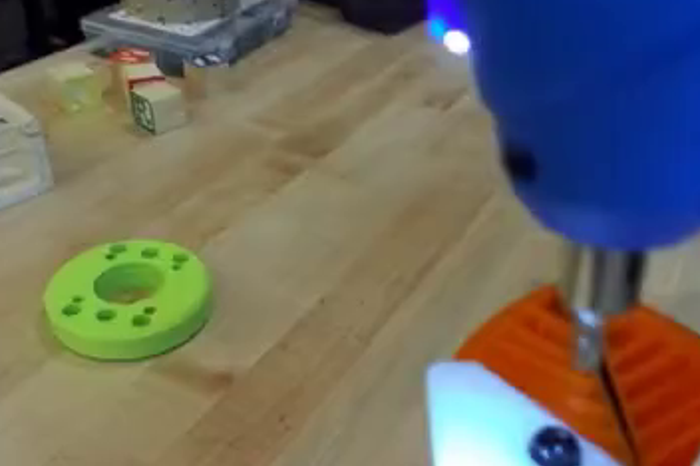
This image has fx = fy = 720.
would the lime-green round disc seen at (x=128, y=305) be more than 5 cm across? yes
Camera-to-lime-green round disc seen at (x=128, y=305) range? about 39.1 cm
